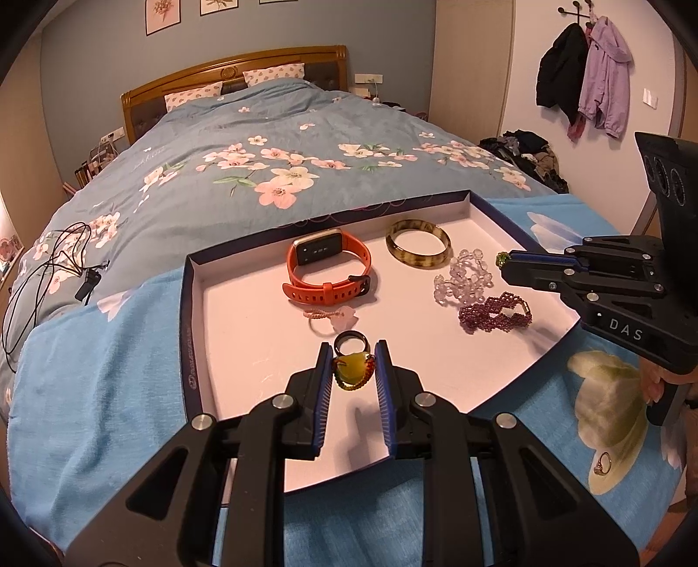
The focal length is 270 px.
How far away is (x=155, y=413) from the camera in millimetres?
125

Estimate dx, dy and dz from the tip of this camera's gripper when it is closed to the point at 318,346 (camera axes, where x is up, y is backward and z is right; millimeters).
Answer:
(-8, -41, -22)

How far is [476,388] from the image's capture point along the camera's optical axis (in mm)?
149

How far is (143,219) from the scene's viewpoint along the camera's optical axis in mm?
378

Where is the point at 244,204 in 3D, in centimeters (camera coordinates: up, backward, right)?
(12.3, -39.6, -17.3)

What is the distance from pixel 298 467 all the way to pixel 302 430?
0.074 m

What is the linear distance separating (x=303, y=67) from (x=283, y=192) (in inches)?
68.33

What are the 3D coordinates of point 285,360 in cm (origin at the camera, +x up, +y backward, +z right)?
(-5.1, -16.4, -4.3)

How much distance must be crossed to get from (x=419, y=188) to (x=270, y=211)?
286 millimetres

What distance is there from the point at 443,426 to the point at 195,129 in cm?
123.0

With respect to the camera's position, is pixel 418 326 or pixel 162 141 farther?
pixel 162 141

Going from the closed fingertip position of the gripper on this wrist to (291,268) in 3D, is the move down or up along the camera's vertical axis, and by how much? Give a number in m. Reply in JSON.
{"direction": "up", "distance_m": 0.044}

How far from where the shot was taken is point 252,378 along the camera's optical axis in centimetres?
15.4

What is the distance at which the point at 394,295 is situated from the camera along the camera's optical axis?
0.203 metres

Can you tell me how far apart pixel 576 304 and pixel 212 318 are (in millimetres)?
239

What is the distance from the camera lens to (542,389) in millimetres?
143

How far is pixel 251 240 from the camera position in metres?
0.210

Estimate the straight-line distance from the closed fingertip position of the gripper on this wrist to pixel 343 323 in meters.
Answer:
0.050

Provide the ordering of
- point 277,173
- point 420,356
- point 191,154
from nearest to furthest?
point 420,356 → point 277,173 → point 191,154

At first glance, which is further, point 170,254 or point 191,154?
point 191,154

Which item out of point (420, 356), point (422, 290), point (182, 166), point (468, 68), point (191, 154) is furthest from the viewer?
point (468, 68)

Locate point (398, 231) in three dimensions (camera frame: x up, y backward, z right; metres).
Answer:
(0.049, -0.260, 0.046)

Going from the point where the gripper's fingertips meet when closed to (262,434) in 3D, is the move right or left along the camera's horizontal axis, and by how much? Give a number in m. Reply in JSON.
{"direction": "left", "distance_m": 0.025}

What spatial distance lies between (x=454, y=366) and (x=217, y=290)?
190mm

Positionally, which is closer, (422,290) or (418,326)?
(418,326)

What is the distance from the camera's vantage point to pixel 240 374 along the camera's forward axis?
6.10 inches

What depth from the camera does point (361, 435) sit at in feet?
0.432
